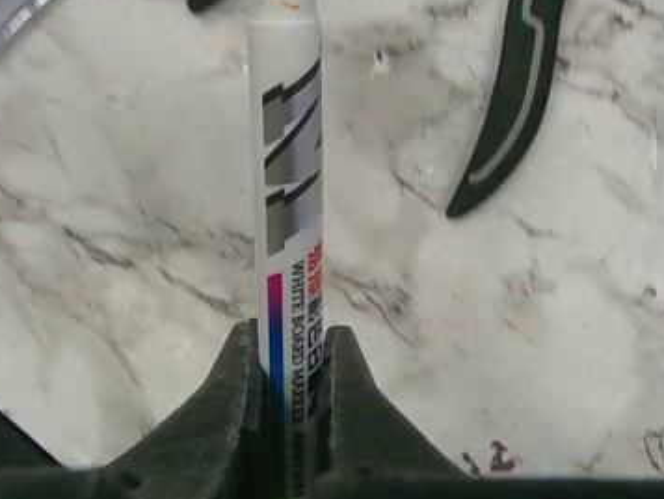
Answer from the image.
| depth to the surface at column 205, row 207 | 0.250 m |
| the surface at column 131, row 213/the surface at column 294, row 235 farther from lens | the surface at column 131, row 213 |
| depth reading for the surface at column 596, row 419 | 0.219 m |
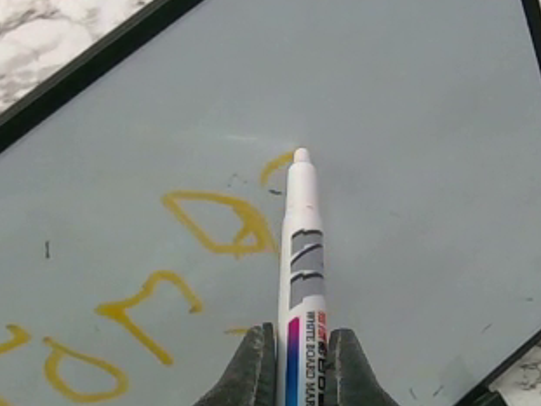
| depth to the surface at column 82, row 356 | 0.190 m |
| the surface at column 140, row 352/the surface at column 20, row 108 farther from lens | the surface at column 140, row 352 |
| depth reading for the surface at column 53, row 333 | 0.184 m |
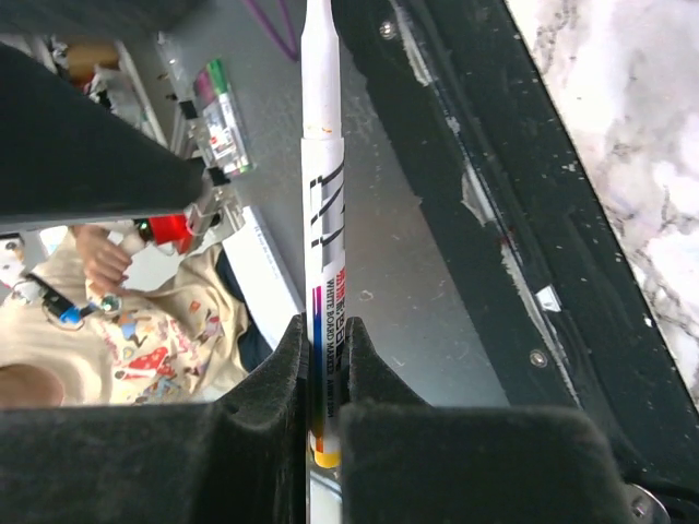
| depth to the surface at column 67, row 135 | 0.113 m |
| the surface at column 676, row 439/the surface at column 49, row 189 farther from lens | the surface at column 676, row 439 |
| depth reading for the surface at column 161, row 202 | 0.116 m |
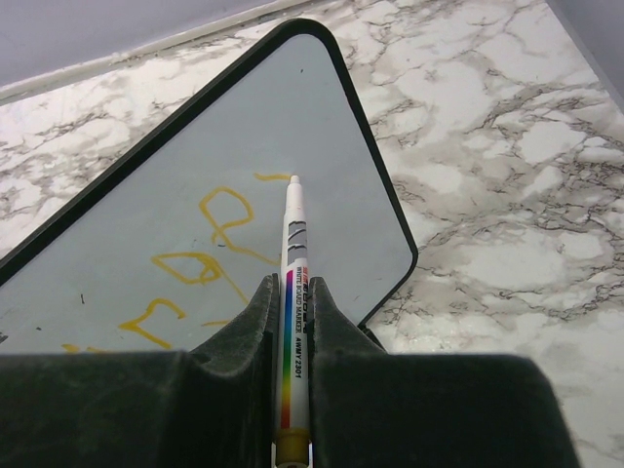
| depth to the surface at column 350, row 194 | 0.212 m |
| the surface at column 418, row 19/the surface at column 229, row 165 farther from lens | the surface at column 418, row 19 |
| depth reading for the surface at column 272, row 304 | 0.116 m |
